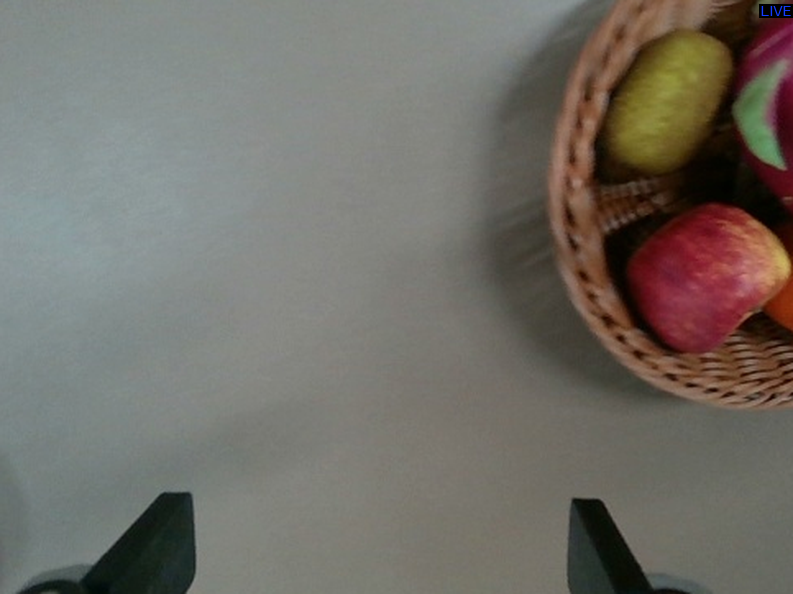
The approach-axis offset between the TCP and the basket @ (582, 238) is 14.6 centimeters.
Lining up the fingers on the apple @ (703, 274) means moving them 14.0 centimeters right and 6.0 centimeters up.
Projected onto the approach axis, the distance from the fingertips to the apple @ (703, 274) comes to 13.6 centimeters.
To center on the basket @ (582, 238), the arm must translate right.
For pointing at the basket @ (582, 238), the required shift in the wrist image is up.
